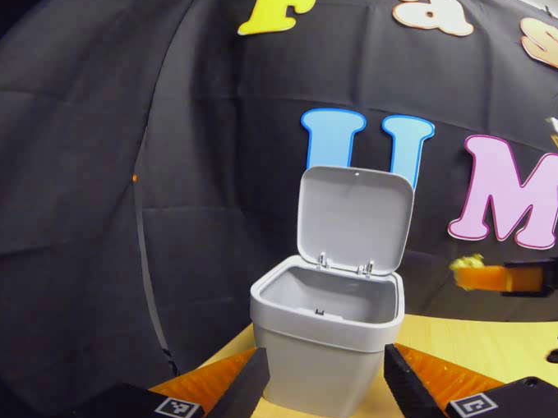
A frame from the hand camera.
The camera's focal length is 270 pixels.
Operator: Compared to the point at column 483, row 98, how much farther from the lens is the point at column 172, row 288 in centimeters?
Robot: about 32.1 centimeters
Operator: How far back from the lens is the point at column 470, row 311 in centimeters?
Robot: about 60.9 centimeters
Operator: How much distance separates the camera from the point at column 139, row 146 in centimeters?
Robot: about 62.2 centimeters
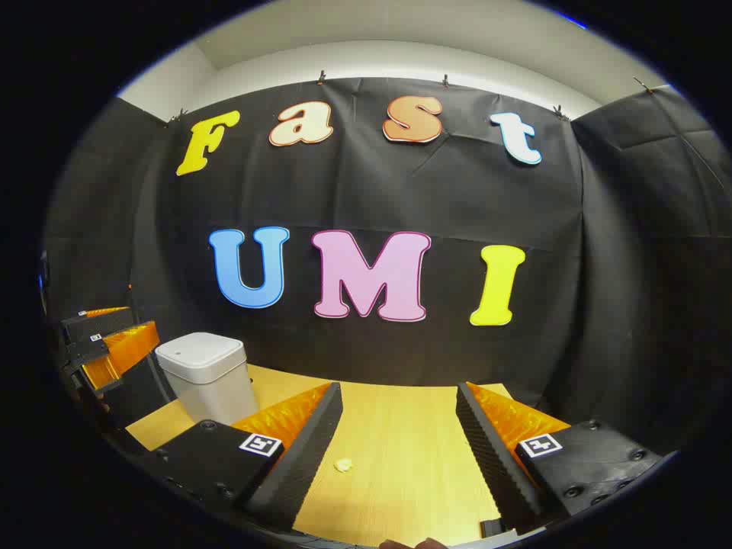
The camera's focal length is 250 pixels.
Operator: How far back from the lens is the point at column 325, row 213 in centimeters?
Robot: about 74.3 centimeters
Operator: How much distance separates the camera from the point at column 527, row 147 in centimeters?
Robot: about 59.6 centimeters
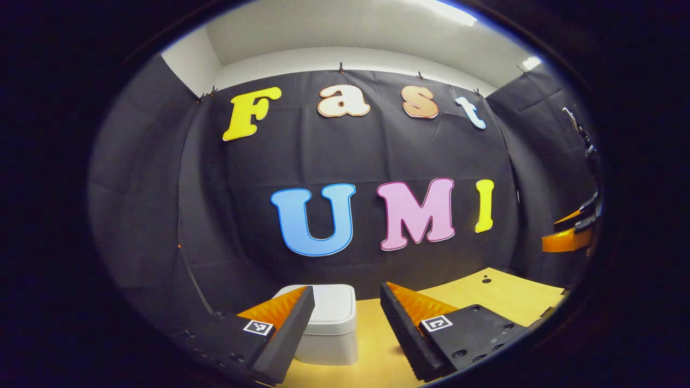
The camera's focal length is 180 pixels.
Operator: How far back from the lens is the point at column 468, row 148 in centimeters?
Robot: about 65.5 centimeters
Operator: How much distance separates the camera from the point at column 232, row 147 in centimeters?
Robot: about 64.7 centimeters
